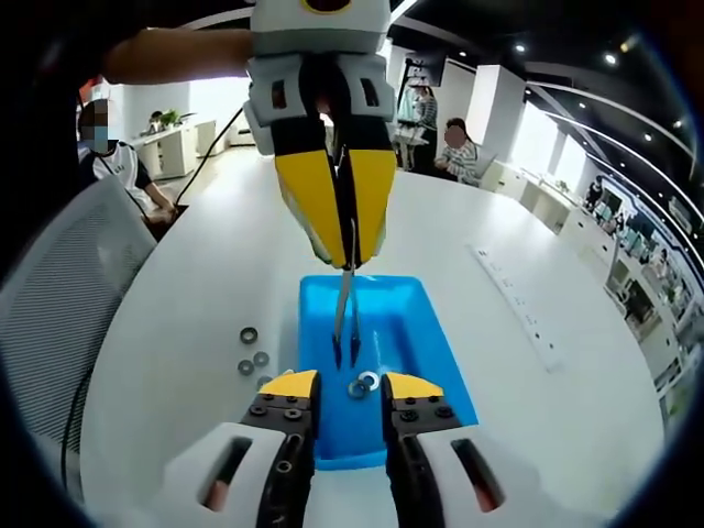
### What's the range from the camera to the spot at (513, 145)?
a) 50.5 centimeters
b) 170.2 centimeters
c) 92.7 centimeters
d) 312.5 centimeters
d)

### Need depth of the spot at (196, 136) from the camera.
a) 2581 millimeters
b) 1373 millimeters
a)

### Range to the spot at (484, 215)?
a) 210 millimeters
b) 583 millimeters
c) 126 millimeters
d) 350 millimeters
b)

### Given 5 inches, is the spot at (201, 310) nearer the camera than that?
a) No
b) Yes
a)

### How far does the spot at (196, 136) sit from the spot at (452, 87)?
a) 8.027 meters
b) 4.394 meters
b)

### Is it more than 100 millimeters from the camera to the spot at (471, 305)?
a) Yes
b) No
a)

